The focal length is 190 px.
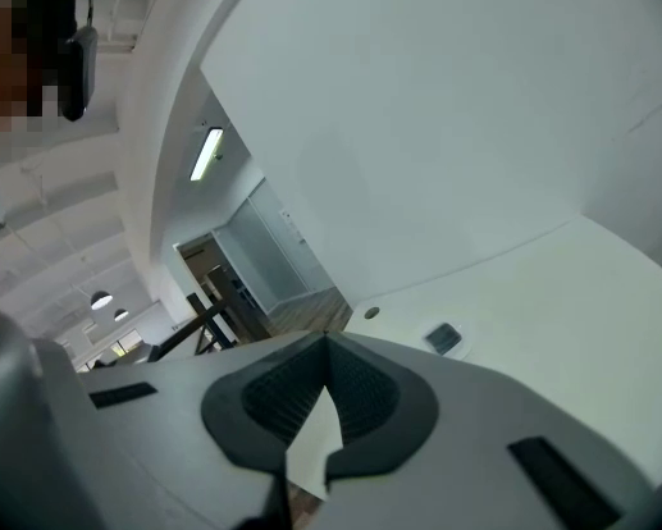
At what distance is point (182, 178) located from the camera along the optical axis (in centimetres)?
333.4

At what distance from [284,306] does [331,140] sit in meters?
4.734

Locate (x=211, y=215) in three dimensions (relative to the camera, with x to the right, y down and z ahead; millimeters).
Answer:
(-3013, -1181, 4294)

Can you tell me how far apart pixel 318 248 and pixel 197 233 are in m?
4.542

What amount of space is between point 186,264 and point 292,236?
2.535 meters

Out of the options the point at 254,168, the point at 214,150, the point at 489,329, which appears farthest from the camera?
the point at 254,168

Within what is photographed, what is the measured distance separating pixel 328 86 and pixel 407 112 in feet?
0.878

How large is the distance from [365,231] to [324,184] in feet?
0.717

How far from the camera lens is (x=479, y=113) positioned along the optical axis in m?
0.332

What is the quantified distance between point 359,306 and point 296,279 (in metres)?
4.011

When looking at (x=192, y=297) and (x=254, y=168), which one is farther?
(x=254, y=168)

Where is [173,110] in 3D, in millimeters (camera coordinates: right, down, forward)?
(-1125, -1051, 862)

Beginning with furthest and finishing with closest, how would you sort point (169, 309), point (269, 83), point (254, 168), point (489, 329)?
point (169, 309) → point (254, 168) → point (269, 83) → point (489, 329)

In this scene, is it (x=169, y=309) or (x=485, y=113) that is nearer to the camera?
(x=485, y=113)

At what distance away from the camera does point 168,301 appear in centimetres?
415.1

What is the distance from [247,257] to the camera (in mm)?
4991

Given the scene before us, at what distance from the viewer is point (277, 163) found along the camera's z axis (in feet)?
2.234

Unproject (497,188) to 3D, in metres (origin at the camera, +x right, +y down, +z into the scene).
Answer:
(0.458, -0.193, 0.407)

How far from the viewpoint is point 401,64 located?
1.127 feet

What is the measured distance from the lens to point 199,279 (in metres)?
4.259

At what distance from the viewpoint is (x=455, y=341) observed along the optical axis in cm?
34.6

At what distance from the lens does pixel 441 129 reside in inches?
15.78

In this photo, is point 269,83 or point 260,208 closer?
point 269,83
